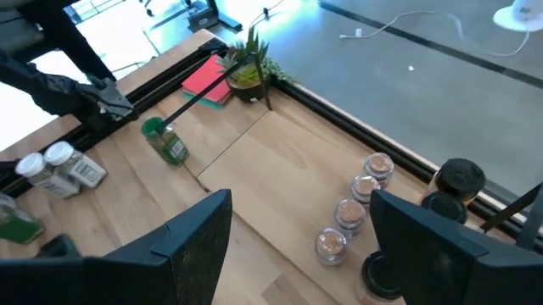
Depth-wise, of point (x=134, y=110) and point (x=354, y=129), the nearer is point (x=354, y=129).
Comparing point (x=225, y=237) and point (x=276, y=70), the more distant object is point (x=276, y=70).
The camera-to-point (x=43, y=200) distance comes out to fifty-eight centimetres.
